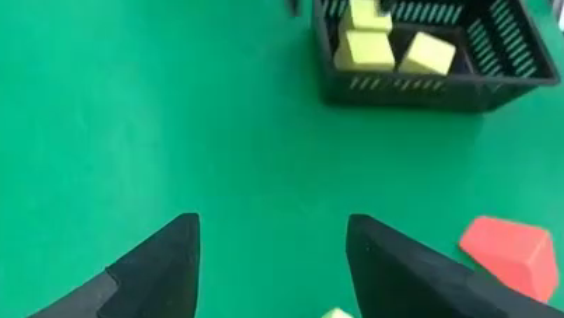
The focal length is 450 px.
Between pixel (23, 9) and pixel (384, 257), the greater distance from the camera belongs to pixel (23, 9).
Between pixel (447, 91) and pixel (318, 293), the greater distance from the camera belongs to pixel (447, 91).
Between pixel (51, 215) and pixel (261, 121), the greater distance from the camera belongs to pixel (261, 121).
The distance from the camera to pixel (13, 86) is 0.29 m.
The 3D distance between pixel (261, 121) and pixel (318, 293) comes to 0.12 m.
